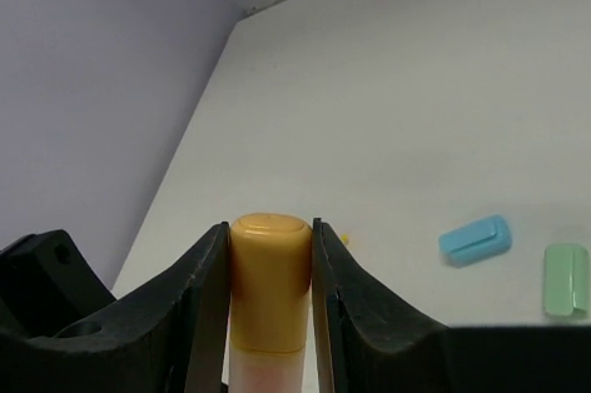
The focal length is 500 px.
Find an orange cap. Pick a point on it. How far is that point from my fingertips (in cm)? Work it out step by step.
Where the fingertips would meet: at (271, 237), depth ≈ 14.9 cm
Orange cap: at (271, 244), depth ≈ 13.3 cm
Forward = object depth - fingertip depth = 13.3 - 14.9 = -1.6 cm
Right of the fingertips ≈ 0.0 cm
Down from the fingertips ≈ 0.0 cm
Straight-line distance = sqrt(forward^2 + right^2 + down^2) = sqrt((-1.6)^2 + 0.0^2 + 0.0^2) = 1.6 cm
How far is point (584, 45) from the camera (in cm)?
35.4
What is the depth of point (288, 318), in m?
0.143
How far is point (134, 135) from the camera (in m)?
0.762
